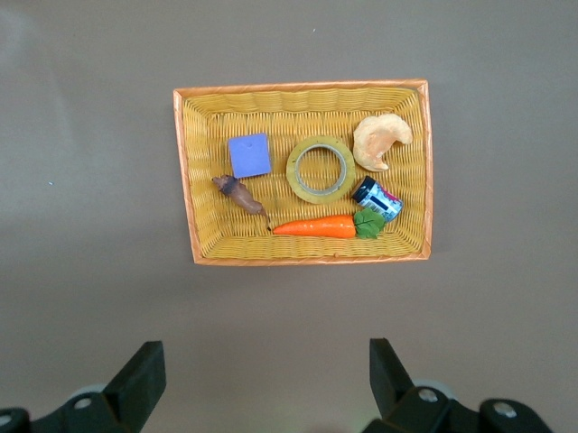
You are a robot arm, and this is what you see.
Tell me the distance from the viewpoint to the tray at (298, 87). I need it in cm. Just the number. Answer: 52.9
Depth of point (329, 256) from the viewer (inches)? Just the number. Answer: 23.0
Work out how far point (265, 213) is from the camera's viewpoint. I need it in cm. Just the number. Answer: 61.6
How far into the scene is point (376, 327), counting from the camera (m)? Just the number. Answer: 0.658
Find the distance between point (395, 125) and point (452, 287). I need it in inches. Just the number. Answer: 12.6
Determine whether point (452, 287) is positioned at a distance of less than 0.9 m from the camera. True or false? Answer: True
